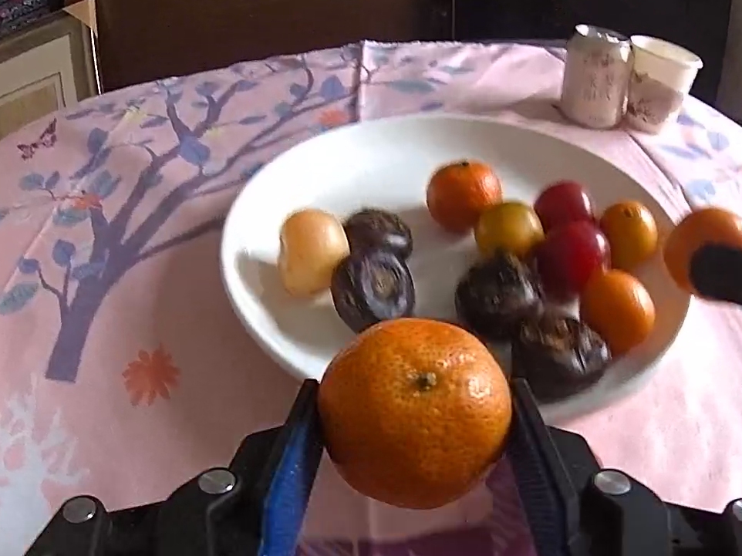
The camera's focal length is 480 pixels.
If this were one lens of a stereo pair, which would show the larger disparity between left and right images: the orange at (416,402) or the paper cup?
a. the orange
b. the paper cup
a
If the picture loses rows of pixels from its bottom, does the orange at (416,402) outlast the paper cup?
a. yes
b. no
b
Would pulling the paper cup to the right bring it closer to the centre of the photo?
a. yes
b. no
b
If a level laser beam moves upward across the image from its bottom, which of the paper cup or the pale yellow fruit at (313,236) does it cross first?
a. the pale yellow fruit
b. the paper cup
a
With one ping from a sonar on the camera, would it pick up the echo off the pale yellow fruit at (313,236) after the one off the paper cup?
a. yes
b. no
b
If the photo is flipped horizontally, on which side of the orange at (416,402) would the paper cup appear: right or left?
a. left
b. right
a
